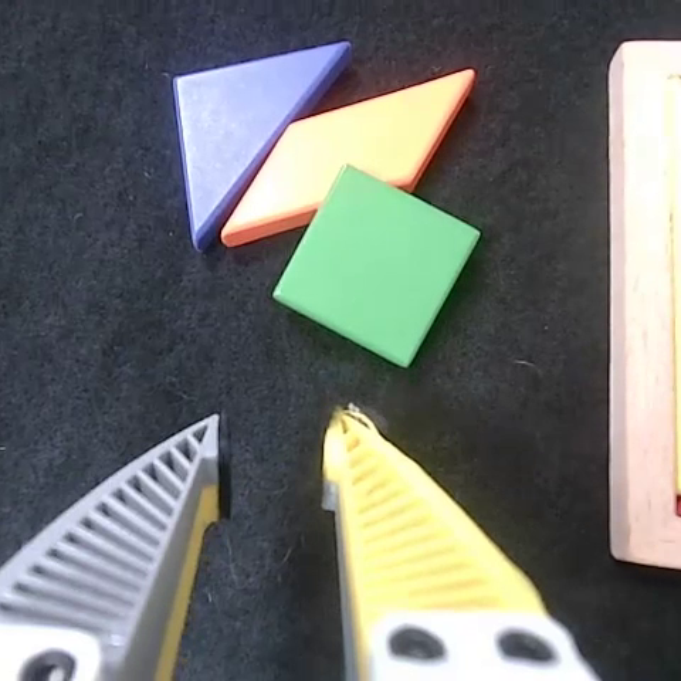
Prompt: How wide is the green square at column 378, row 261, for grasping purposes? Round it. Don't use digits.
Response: Three centimetres.

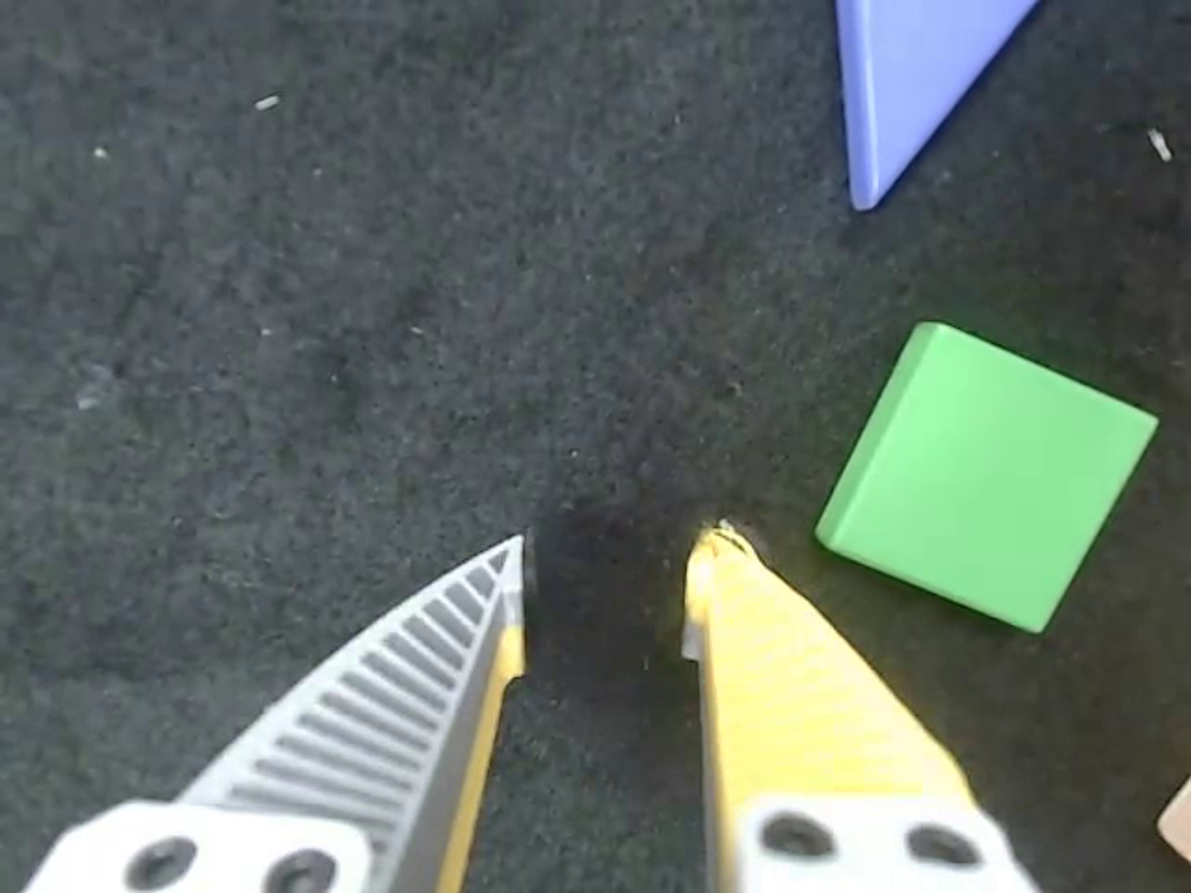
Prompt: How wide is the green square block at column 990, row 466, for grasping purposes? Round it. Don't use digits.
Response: Four centimetres.

